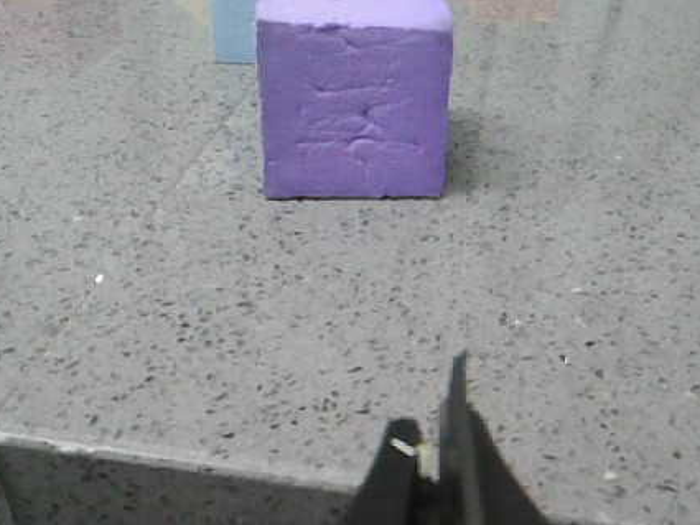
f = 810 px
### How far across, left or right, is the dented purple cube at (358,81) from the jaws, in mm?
23 mm to the left.

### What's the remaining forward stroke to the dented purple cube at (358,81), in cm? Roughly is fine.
About 15 cm.

